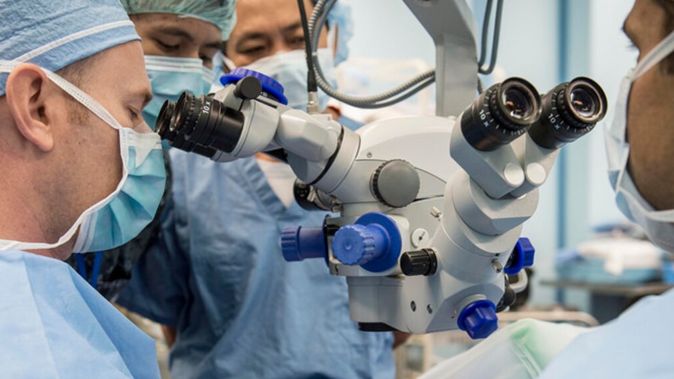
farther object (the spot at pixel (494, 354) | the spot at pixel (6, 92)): spot at pixel (494, 354)
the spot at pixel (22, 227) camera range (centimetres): 98
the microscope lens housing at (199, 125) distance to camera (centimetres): 96
